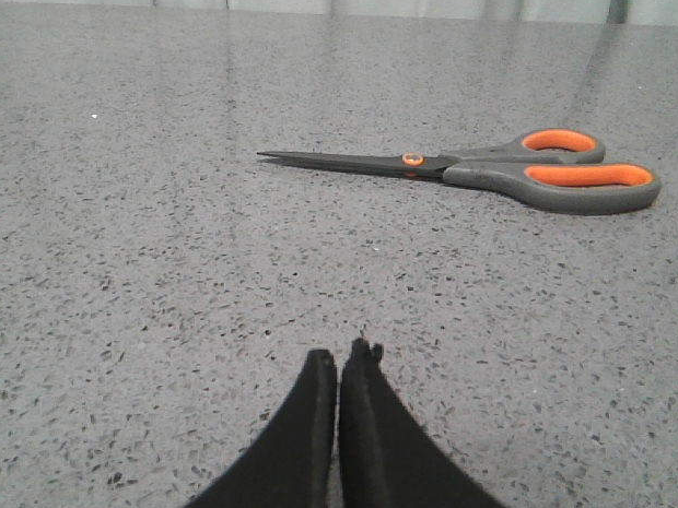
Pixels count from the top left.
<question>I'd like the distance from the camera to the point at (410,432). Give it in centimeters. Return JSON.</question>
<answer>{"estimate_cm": 8.2}</answer>
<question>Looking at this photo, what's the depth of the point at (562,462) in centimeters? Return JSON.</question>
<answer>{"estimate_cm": 15.1}</answer>
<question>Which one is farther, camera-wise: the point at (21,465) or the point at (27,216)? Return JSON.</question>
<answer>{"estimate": "point at (27,216)"}</answer>
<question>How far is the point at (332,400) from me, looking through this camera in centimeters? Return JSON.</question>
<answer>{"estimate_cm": 9.1}</answer>
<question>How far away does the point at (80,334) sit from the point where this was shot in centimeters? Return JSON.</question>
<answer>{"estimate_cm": 18.2}</answer>
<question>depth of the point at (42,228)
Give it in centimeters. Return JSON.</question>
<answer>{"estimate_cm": 22.9}</answer>
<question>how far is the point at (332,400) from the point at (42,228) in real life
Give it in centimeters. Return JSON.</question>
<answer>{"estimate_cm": 18.9}</answer>
